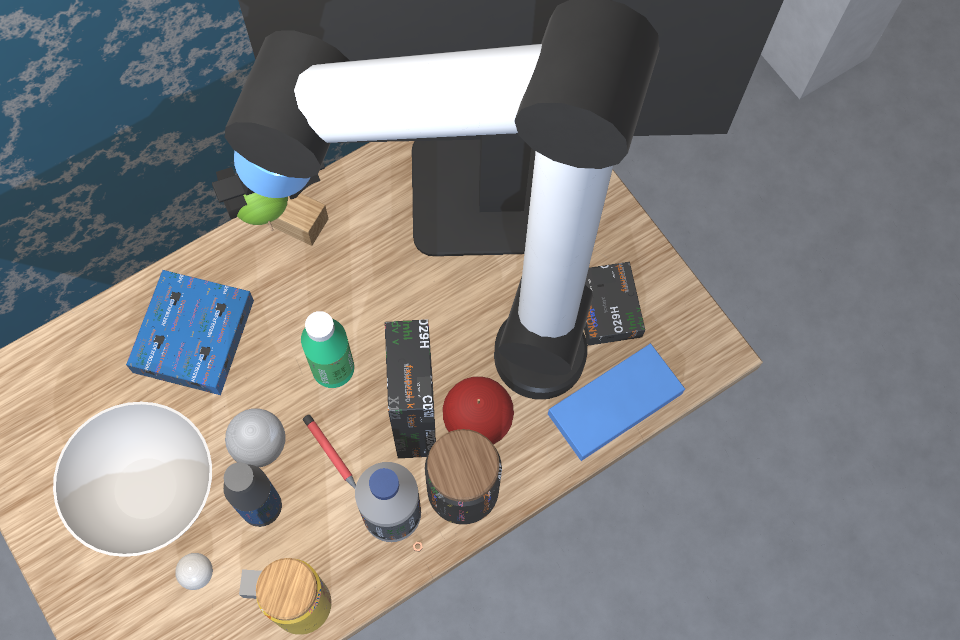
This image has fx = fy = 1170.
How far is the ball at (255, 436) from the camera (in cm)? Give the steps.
Actual size ~ 6.6 cm
Endpoints: (226, 430), (284, 443)
Apparent size = sqrt((284 - 226)**2 + (443 - 430)**2) = 59 px
Distance from the camera = focal length * actual size / apparent size = 1170 * 6.6 / 59 = 130.9 cm
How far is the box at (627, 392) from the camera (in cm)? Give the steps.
Actual size ~ 14.8 cm
Endpoints: (563, 436), (667, 366)
Apparent size = sqrt((667 - 563)**2 + (436 - 366)**2) = 125 px
Distance from the camera = focal length * actual size / apparent size = 1170 * 14.8 / 125 = 138.5 cm
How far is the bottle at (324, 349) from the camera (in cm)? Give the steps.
Actual size ~ 4.8 cm
Endpoints: (306, 356), (348, 342)
Apparent size = sqrt((348 - 306)**2 + (356 - 342)**2) = 44 px
Distance from the camera = focal length * actual size / apparent size = 1170 * 4.8 / 44 = 127.6 cm
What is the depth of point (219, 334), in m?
1.365
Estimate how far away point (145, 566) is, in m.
1.301
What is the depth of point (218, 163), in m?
1.863
